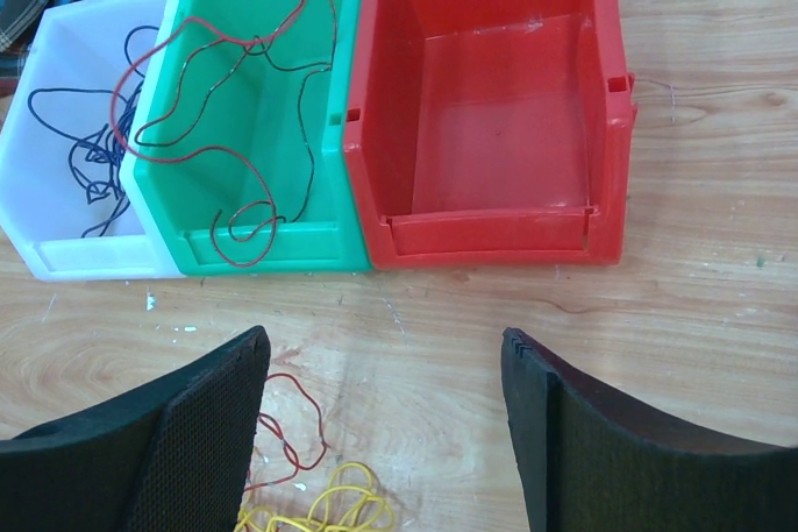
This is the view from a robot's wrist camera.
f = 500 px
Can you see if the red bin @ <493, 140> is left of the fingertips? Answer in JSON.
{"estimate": false}
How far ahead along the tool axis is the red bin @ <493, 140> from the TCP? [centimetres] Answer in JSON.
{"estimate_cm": 16.9}
